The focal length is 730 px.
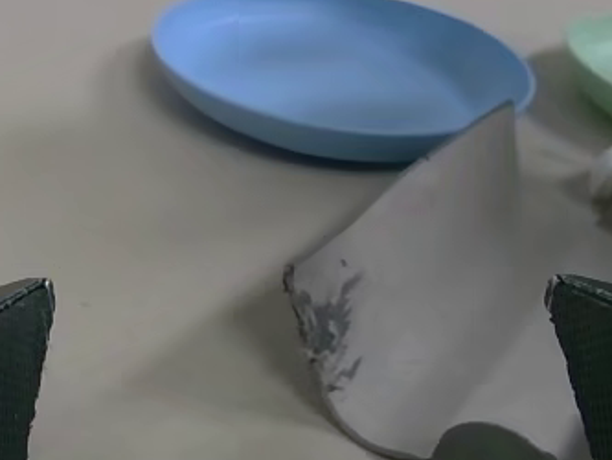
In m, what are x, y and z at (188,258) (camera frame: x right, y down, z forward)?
(-0.039, 0.010, 0.237)

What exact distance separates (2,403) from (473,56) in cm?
35.2

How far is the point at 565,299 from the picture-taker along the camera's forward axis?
10.5 cm

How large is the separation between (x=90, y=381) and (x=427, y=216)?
4.47 inches

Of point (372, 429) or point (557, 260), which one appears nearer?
point (372, 429)

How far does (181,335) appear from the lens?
8.06 inches

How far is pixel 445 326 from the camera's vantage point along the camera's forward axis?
0.718 ft

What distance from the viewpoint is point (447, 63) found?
397 mm

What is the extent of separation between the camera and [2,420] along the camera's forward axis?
3.09 inches

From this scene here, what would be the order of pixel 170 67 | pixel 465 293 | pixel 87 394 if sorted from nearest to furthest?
1. pixel 87 394
2. pixel 465 293
3. pixel 170 67

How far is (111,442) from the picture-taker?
0.171m

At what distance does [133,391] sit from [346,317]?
61 mm

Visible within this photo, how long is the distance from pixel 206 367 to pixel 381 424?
4.9cm

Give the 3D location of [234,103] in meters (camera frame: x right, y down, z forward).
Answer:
(-0.030, -0.052, 0.299)

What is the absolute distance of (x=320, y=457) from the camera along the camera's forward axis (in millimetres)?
176

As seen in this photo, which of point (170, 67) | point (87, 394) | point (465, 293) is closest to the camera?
point (87, 394)

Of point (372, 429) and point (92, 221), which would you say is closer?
point (372, 429)

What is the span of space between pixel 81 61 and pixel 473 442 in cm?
28.0

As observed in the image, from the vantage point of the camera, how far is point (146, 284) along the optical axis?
0.223 meters

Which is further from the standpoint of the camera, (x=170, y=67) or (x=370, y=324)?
(x=170, y=67)

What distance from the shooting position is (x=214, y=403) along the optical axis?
0.608 ft

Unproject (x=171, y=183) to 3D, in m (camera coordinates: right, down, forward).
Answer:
(-0.052, -0.018, 0.275)

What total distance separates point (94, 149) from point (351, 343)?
0.148m
